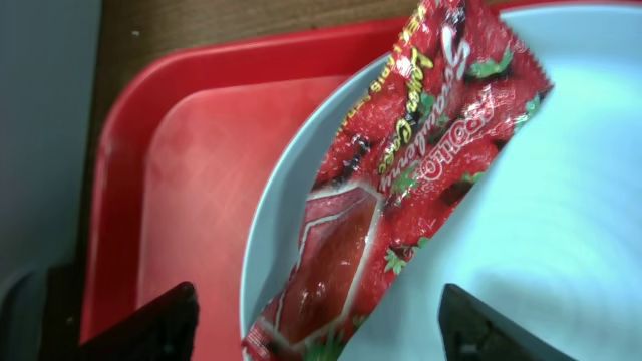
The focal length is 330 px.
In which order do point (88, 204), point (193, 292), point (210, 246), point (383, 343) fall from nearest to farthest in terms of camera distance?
point (193, 292) → point (383, 343) → point (210, 246) → point (88, 204)

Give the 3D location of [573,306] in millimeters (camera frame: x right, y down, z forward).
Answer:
(82, 41, 104)

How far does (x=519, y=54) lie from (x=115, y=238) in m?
0.18

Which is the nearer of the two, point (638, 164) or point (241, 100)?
point (638, 164)

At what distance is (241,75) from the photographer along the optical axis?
14.5cm

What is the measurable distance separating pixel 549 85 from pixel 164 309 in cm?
13.0

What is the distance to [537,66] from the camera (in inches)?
4.04

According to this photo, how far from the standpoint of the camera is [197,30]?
166 mm

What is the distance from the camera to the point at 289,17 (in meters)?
0.15

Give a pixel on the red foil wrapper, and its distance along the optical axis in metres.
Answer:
(401,181), 0.101 metres

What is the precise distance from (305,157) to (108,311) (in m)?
0.12

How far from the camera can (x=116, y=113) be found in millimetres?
152

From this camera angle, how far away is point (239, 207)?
0.14m

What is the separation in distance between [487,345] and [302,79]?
0.12 meters

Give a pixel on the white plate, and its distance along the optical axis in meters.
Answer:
[562,202], 0.107 meters

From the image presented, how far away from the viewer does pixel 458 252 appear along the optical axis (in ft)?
0.38

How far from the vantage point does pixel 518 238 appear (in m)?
0.11

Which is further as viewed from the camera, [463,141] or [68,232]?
[68,232]

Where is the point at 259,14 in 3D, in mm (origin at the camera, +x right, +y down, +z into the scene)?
(-28, -80, 157)
